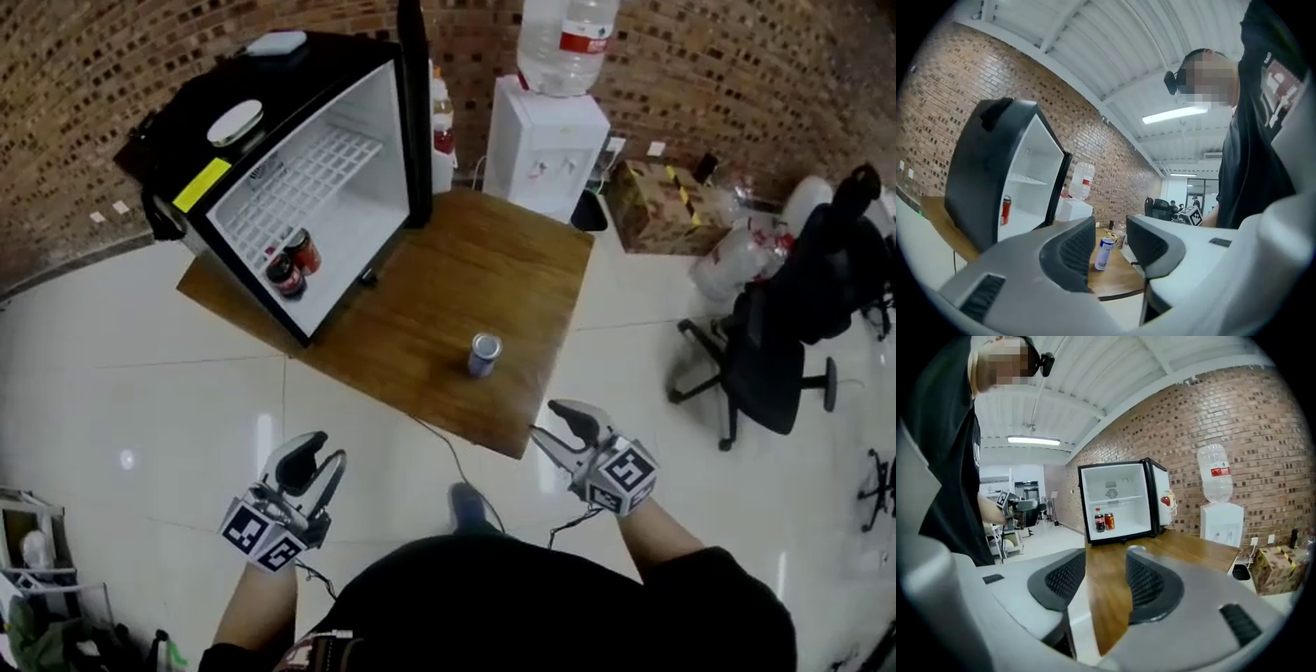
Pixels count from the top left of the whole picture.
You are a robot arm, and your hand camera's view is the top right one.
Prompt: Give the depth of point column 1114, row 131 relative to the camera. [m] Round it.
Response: 2.2 metres

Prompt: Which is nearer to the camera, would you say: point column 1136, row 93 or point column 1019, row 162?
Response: Point column 1019, row 162

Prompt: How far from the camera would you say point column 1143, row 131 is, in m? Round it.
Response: 2.8 metres

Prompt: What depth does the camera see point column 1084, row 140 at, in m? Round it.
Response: 1.7 metres

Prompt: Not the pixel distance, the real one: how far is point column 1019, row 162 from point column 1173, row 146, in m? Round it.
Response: 3.8 metres

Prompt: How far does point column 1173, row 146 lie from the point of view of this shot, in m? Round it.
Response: 3.0 metres

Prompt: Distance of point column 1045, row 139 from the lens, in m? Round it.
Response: 0.4 metres

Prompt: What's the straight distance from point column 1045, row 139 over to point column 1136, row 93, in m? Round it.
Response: 2.1 metres

